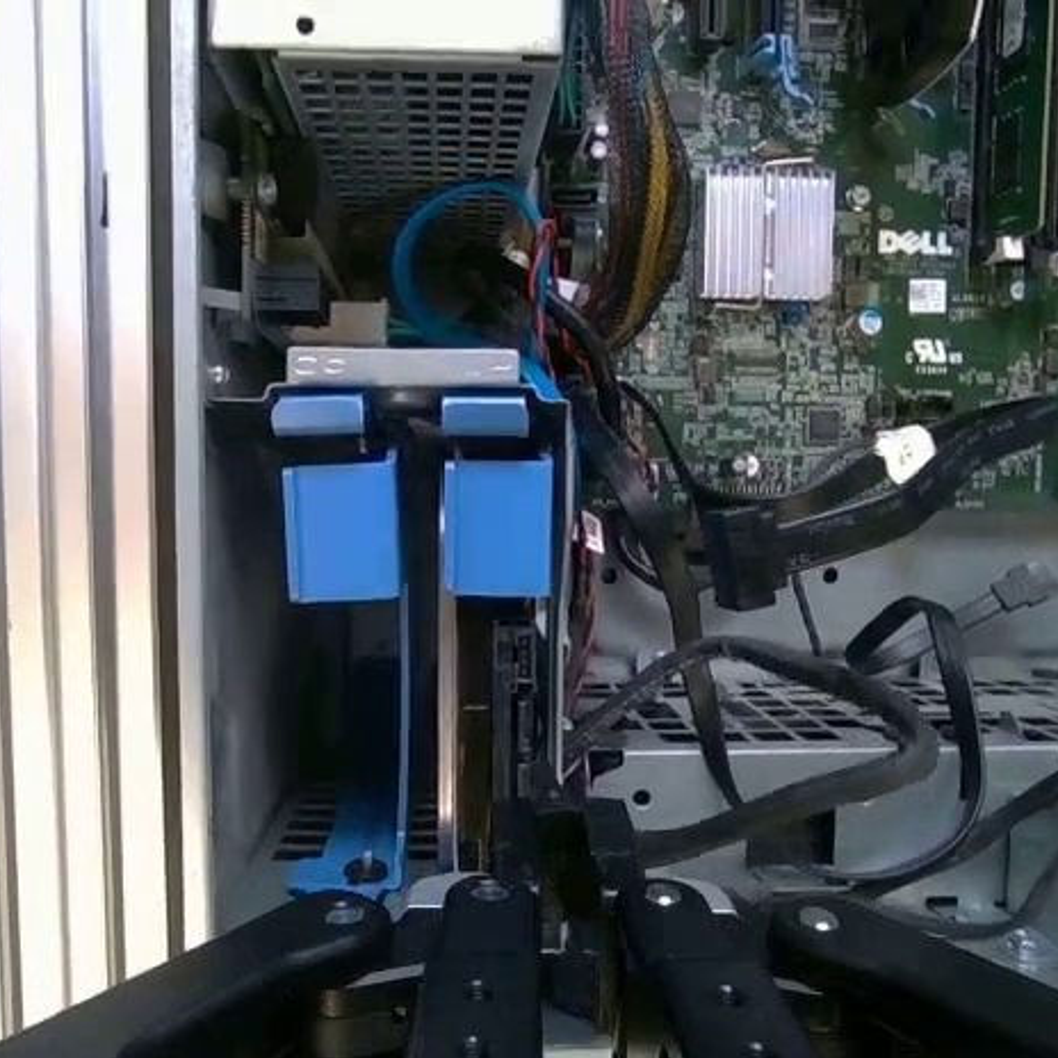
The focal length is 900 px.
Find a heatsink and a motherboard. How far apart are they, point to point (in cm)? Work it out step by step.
Heatsink: at (767, 217), depth ≈ 29.9 cm
Motherboard: at (924, 329), depth ≈ 31.0 cm
Difference across the image ≈ 6.7 cm
Depth difference = 31.0 − 29.9 = 1.1 cm
Total distance = √(difference across the image² + depth difference²) = √(6.7² + 1.1²) = 6.8 cm
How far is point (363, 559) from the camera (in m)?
0.17
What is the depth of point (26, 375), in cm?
32.0
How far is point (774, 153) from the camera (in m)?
0.30
